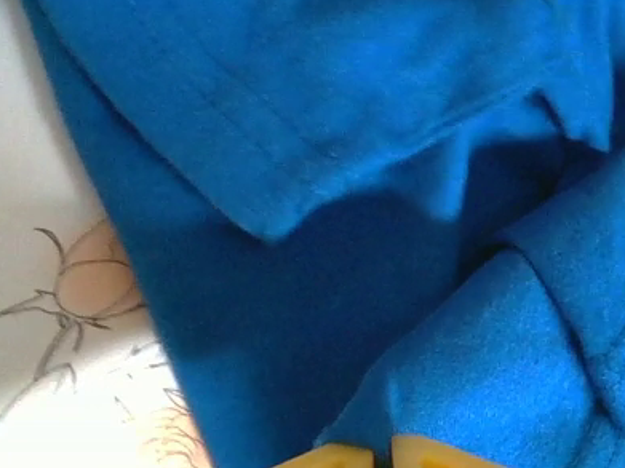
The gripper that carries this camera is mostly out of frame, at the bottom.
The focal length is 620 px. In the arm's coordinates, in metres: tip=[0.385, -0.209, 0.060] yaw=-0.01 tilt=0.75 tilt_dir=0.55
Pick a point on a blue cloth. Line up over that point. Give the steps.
Blue cloth: at (441, 170)
Where the gripper would land: (279, 406)
Offset right in the picture ≈ 0.037 m
Offset up in the picture ≈ 0.044 m
Picture right, in the arm's axes = (cos(yaw), sin(yaw)) = (cos(-0.01), sin(-0.01)) = (1.000, -0.010)
Picture up, in the arm's axes = (-sin(yaw), cos(yaw)) = (0.010, 1.000)
Move = offset right * picture right + offset up * picture up = 0.037 * (1.000, -0.010) + 0.044 * (0.010, 1.000) = (0.037, 0.044) m
Goal = tip + move = (0.385, -0.209) + (0.037, 0.044) = (0.422, -0.165) m
Length of the move = sqrt(0.037^2 + 0.044^2) = 0.057 m
Lined up already (within 0.02 m)? 0.057 >= 0.02, so no
